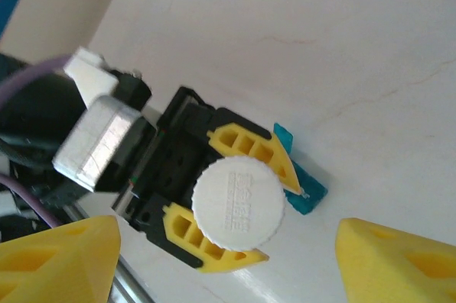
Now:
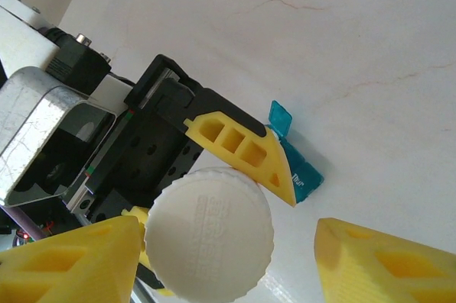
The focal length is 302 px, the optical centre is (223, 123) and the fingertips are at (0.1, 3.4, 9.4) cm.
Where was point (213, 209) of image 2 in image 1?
[240, 181]
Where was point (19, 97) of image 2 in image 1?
[100, 114]
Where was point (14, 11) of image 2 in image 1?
[87, 60]
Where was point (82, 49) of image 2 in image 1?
[136, 81]
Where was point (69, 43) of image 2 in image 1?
[127, 77]
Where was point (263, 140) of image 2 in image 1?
[269, 142]
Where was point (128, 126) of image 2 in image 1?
[162, 142]
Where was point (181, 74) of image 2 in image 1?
[199, 100]
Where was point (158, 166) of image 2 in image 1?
[185, 176]
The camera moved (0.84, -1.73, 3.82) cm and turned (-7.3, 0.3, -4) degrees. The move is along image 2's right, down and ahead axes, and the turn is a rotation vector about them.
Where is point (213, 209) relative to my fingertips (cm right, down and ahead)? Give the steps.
Same point in image 1: (240, 181)
Lens distortion: small
Corrected for the turn = (240, 181) rotated by (7.3, -0.3, 4) degrees = (235, 143)
Shift in y = 143 - 209 = -66 px
Pixels from centre = 143 - 123 = 20 px
Depth = (focal length * move down - pixels from centre * move ahead) / shift = (302 * (-1.73) - 20 * 3.82) / (-66) = (-522.46 - 76.4) / (-66) = -598.86 / (-66) = 9.1 cm
Right of the camera = (x - centre x) * depth / focal length = (213 - 223) * 9.1 / 302 = -0.3 cm
Down from the camera = (y - centre y) * depth / focal length = (209 - 123) * 9.1 / 302 = 2.6 cm
From the fingertips = (right, down, depth) - fingertips = (-0.3, 2.6, 9.1) - (0.1, 3.4, 9.4) = (-0.4, -0.8, -0.3) cm
Between the fingers? yes
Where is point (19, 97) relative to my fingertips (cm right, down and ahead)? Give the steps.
Same point in image 1: (100, 114)
Lens distortion: small
Corrected for the turn = (100, 114) rotated by (7.3, -0.3, 4) degrees = (99, 66)
Shift in x = 99 - 19 = 80 px
Pixels from centre = 99 - 223 = -124 px
Depth = (focal length * move right - pixels from centre * move ahead) / shift = (302 * 0.84 - (-124) * 3.82) / 80 = (253.68 - (-473.68)) / 80 = 727.36 / 80 = 9.1 cm
Right of the camera = (x - centre x) * depth / focal length = (19 - 223) * 9.1 / 302 = -6.1 cm
Down from the camera = (y - centre y) * depth / focal length = (97 - 123) * 9.1 / 302 = -0.8 cm
From the fingertips = (right, down, depth) - fingertips = (-6.1, -0.8, 9.1) - (0.1, 3.4, 9.4) = (-6.2, -4.2, -0.3) cm
Between the fingers? no
